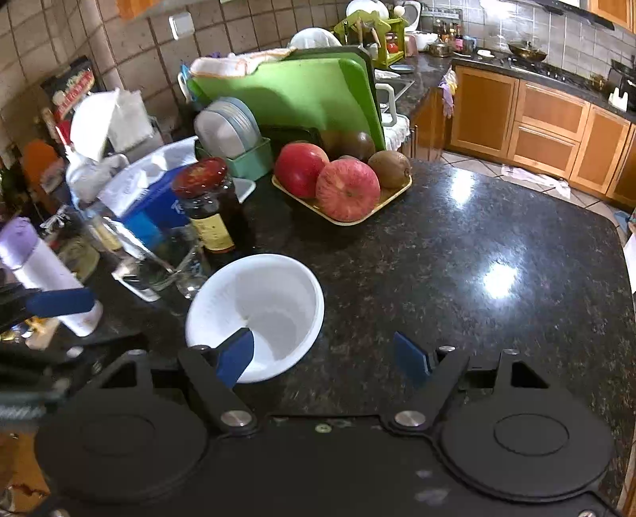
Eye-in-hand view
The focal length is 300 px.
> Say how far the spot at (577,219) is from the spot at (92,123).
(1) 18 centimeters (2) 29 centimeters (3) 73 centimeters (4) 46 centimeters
3
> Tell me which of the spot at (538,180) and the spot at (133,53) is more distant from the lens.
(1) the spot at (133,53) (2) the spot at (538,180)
2
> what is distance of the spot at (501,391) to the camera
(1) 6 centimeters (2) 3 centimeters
1
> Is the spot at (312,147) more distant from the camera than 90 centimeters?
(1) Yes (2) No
2
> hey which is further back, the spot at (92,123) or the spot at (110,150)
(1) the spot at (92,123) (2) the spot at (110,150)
2
